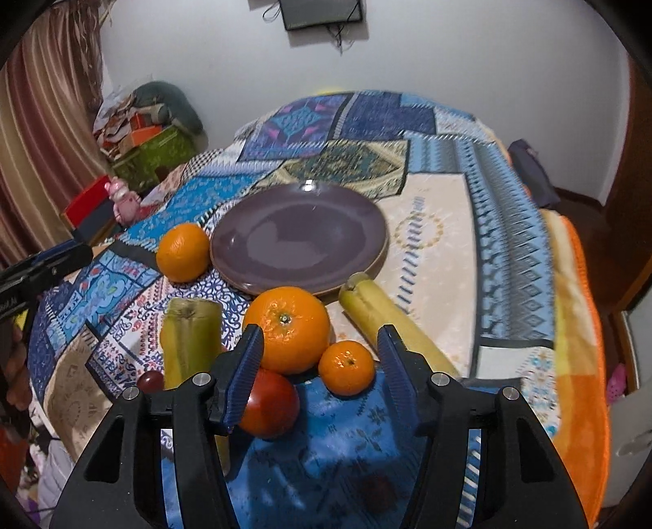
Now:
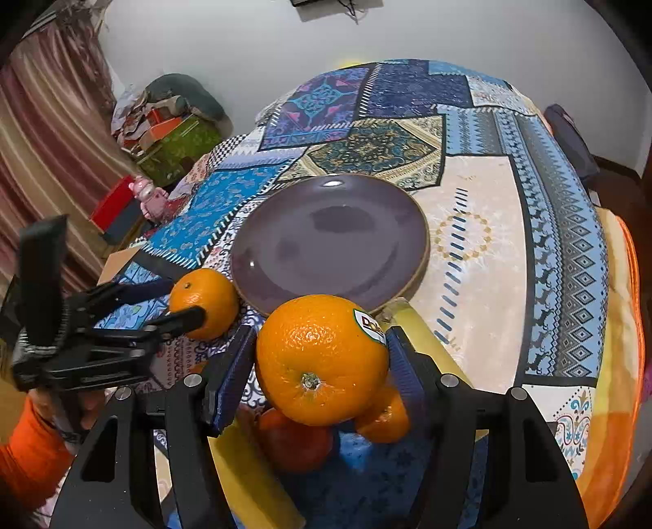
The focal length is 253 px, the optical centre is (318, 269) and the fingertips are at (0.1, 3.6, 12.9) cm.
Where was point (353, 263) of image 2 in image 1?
[322, 251]
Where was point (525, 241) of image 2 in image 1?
[473, 234]
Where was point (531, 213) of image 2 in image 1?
[479, 214]
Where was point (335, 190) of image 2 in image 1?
[309, 193]
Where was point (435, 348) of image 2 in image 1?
[399, 318]
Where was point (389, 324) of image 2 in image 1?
[356, 291]
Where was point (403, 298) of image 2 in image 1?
[364, 273]
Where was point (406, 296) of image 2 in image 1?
[369, 274]
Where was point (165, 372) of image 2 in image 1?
[138, 343]
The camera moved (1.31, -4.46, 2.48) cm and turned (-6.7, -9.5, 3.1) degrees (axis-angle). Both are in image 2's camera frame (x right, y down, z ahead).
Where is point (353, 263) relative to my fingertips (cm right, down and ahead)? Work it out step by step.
Match in image 1: (322, 251)
Lens distortion: small
With the camera's turn undone = (322, 251) rotated by (6.7, 9.5, -3.1) degrees = (363, 219)
Parallax in y = 219 - 263 = -44 px
Pixels from centre = 219 - 269 = -50 px
Depth = (focal length * move down - pixels from centre * move ahead) / parallax = (253 * (-4.46) - (-50) * 2.48) / (-44) = (-1128.38 - (-124)) / (-44) = -1004.38 / (-44) = 22.8 cm
Right of the camera = (x - centre x) * depth / focal length = (353 - 318) * 22.8 / 253 = 3.2 cm
Down from the camera = (y - centre y) * depth / focal length = (263 - 269) * 22.8 / 253 = -0.5 cm
From the fingertips = (right, down, depth) - fingertips = (3.2, -0.5, 22.8) - (0.1, 3.6, 12.9) = (3.1, -4.1, 9.9) cm
Between the fingers? no
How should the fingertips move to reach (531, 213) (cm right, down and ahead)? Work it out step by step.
Match in image 1: (479, 214)
Lens distortion: large, but it has little effect on this depth
With the camera's turn undone = (479, 214) rotated by (6.7, 9.5, -3.1) degrees = (549, 160)
Parallax in y = 160 - 213 = -53 px
Pixels from centre = 160 - 269 = -109 px
Depth = (focal length * move down - pixels from centre * move ahead) / parallax = (253 * (-4.46) - (-109) * 2.48) / (-53) = (-1128.38 - (-270.32)) / (-53) = -858.06 / (-53) = 16.2 cm
Right of the camera: about 19.2 cm
Down from the camera: about -5.0 cm
From the fingertips = (right, down, depth) - fingertips = (19.2, -5.0, 16.2) - (0.1, 3.6, 12.9) = (19.1, -8.6, 3.3) cm
Between the fingers? no
